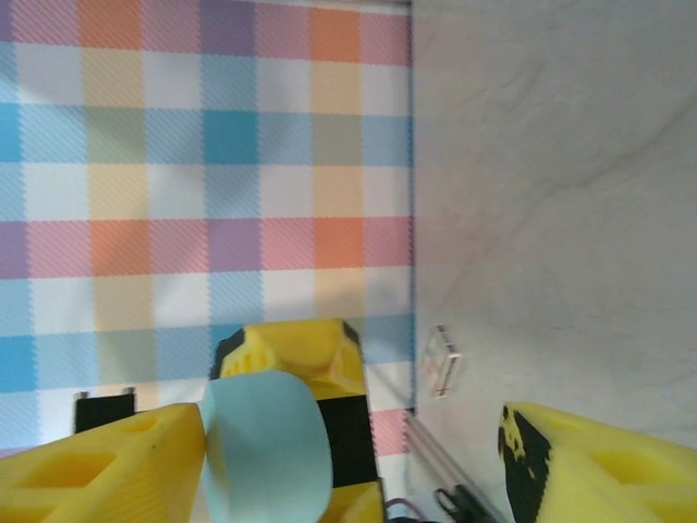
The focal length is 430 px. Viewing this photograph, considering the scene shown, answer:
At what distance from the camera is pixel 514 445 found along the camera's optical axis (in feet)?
0.28

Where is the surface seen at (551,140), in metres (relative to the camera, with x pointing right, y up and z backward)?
(0.183, 0.108, -0.374)

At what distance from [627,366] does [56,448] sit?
34.5 centimetres

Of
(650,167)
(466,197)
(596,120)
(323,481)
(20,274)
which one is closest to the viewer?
(323,481)

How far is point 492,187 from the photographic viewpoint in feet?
1.54

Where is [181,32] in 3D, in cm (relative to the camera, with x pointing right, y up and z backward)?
(-25.7, 36.6, -67.3)

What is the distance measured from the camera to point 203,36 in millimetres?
679

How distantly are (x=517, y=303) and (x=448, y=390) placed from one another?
0.710 feet

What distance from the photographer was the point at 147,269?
679 millimetres

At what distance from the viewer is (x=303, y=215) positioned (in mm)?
724

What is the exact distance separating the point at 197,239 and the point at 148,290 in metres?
0.11

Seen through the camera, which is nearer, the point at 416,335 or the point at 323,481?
the point at 323,481

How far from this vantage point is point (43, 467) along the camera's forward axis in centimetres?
6.7

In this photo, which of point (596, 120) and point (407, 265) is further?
point (407, 265)

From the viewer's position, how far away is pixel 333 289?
0.74 meters

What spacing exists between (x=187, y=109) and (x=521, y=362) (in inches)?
23.76

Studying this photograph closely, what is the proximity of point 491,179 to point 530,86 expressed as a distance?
10.4 cm

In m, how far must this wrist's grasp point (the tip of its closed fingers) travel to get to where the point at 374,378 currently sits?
0.69

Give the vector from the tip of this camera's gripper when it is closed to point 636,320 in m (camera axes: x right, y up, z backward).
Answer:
(0.202, -0.005, -0.202)

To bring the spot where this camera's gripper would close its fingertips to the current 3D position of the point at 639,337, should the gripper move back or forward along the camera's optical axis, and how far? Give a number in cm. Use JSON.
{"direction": "forward", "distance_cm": 20.0}

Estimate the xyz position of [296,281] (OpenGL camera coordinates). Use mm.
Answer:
(-79, -31, -727)

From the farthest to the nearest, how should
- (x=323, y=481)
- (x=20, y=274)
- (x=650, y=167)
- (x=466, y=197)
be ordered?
(x=20, y=274) → (x=466, y=197) → (x=650, y=167) → (x=323, y=481)

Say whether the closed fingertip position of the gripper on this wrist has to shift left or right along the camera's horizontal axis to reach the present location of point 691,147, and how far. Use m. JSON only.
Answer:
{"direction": "right", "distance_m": 0.207}

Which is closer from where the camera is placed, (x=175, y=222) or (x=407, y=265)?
(x=175, y=222)

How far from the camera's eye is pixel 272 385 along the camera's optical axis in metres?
0.10

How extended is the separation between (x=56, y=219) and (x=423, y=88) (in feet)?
1.96

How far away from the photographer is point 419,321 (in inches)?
27.49
